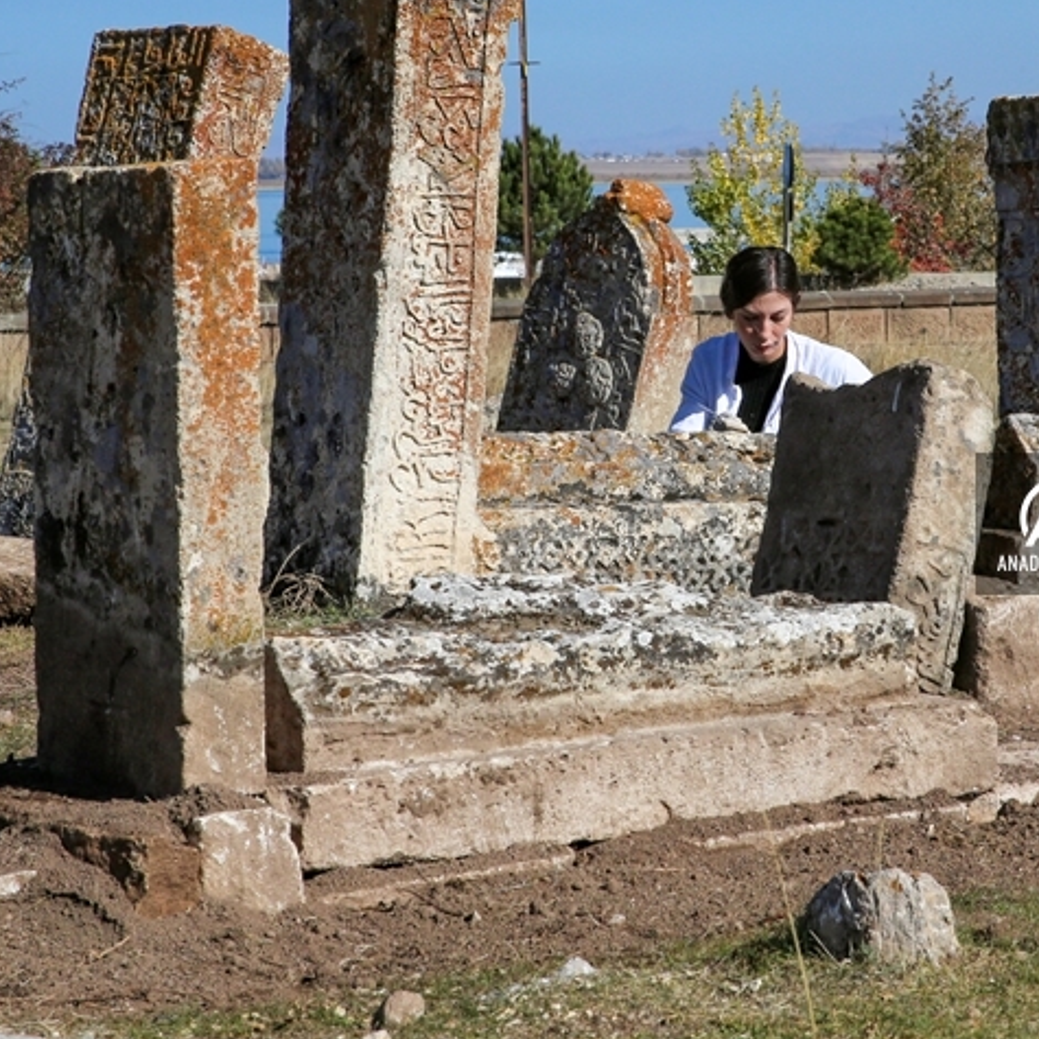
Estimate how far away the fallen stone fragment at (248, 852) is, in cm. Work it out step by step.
Edge pixels: (200, 858), (300, 859)
Actual size ~ 21.5 cm
Size in the image = sqrt((300 - 200)**2 + (859 - 858)**2) = 100 px
Focal length ~ 2270 px
Depth = focal length * actual size / size in the image = 2270 * 21.5 / 100 = 488.1 cm
